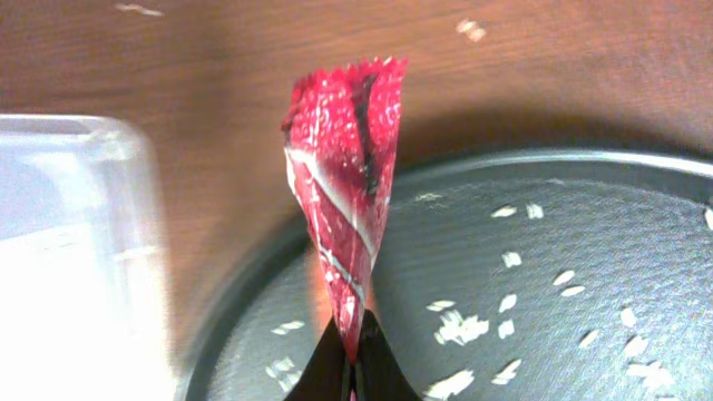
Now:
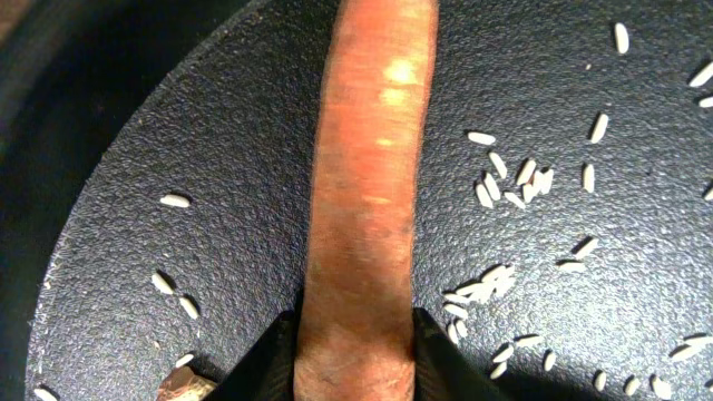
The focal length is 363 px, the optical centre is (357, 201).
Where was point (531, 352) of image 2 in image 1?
out of view
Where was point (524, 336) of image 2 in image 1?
out of view
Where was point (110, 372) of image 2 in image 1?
out of view
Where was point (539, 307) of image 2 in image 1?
out of view
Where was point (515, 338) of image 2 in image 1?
out of view
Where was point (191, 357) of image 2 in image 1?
out of view
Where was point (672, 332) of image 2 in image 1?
out of view
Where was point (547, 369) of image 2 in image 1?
out of view
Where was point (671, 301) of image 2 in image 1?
out of view
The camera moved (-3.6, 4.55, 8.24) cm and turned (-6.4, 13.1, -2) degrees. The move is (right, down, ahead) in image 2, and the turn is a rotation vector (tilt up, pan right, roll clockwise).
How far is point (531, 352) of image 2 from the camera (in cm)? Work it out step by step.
Match in image 1: out of view, so can't triangulate
Estimated depth ≈ 10.5 cm
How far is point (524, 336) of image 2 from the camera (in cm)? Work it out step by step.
Match in image 1: out of view, so can't triangulate
Estimated depth ≈ 10.3 cm
